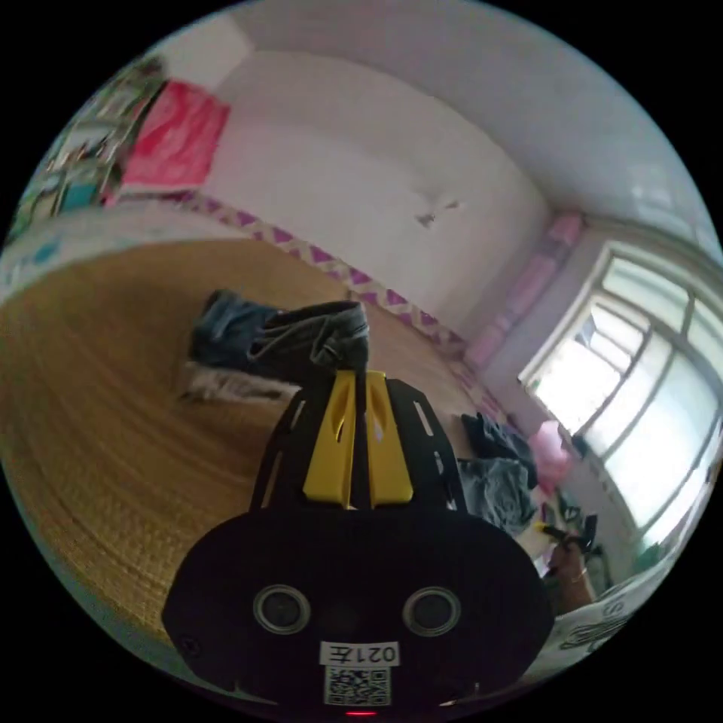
further back: pixel 399,303 or pixel 419,377:
pixel 399,303
pixel 419,377 → pixel 401,203 length (meters):
1.61
point-to-point distance pixel 479,314–pixel 399,303 (meters):
0.97
pixel 479,314 camera depth (meters):
2.22
3D distance between pixel 410,202 and pixel 514,418 (meters):
2.14
pixel 514,418 camera range (meters):
1.57
depth reading for pixel 347,287 (meters):
1.95
